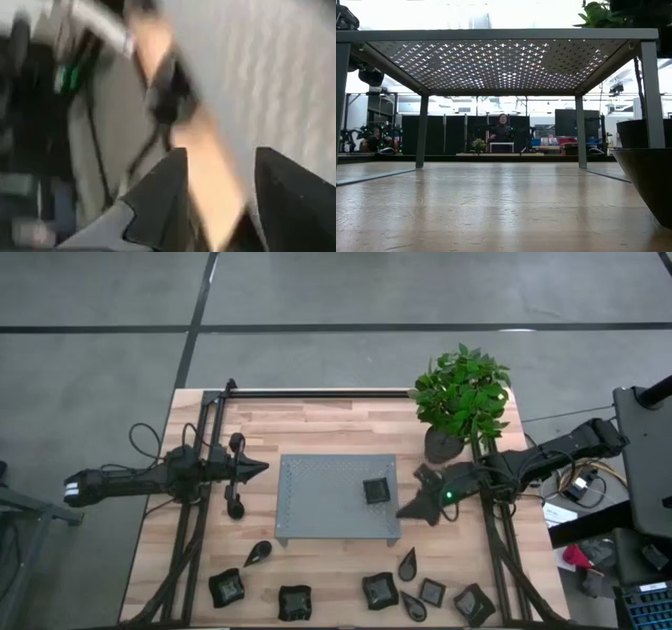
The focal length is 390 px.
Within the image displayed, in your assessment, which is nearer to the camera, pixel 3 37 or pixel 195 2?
pixel 195 2

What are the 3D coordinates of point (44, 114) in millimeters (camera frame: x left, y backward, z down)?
(260, -838, -25)

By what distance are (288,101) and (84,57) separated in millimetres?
683

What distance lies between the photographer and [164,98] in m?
0.503

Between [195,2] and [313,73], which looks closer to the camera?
[313,73]

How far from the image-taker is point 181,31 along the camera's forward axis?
9.61 inches

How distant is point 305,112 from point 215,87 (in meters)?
0.063

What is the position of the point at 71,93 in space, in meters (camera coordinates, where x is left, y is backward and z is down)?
(0.206, -0.850, -0.072)

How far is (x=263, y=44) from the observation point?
18.2cm

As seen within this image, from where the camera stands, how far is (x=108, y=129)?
110.86 inches

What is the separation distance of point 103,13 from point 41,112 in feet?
0.924

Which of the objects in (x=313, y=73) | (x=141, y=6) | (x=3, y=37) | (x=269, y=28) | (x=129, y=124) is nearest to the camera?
(x=313, y=73)

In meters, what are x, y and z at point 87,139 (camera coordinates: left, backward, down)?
(0.633, -3.131, 0.104)

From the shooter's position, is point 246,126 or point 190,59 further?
point 190,59

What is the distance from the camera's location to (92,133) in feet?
10.047

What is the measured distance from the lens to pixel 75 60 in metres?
0.826

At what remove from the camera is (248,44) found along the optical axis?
0.623ft

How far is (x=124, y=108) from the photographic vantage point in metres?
2.649

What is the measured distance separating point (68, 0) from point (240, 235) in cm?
48.0

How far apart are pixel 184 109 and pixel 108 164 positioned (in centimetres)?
230.4

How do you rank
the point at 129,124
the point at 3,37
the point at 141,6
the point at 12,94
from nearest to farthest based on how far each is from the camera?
the point at 141,6, the point at 12,94, the point at 3,37, the point at 129,124

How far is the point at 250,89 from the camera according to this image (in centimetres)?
18.6

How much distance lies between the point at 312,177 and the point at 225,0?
14.8 cm
